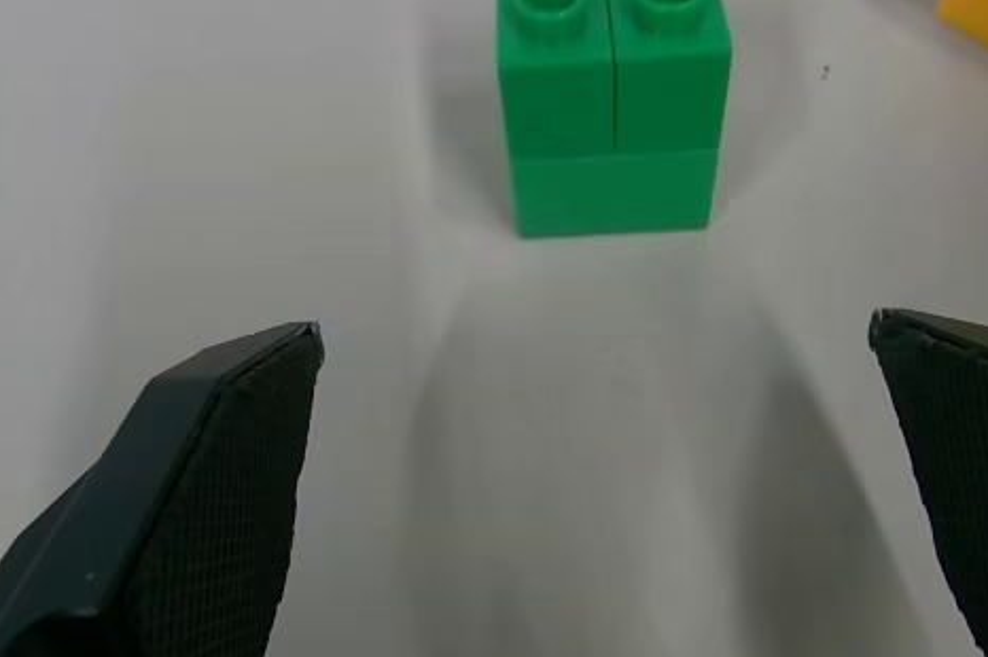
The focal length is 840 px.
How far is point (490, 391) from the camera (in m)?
0.124
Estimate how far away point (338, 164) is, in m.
0.150
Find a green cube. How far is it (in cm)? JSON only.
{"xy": [668, 24], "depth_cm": 11.0}
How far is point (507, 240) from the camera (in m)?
0.139
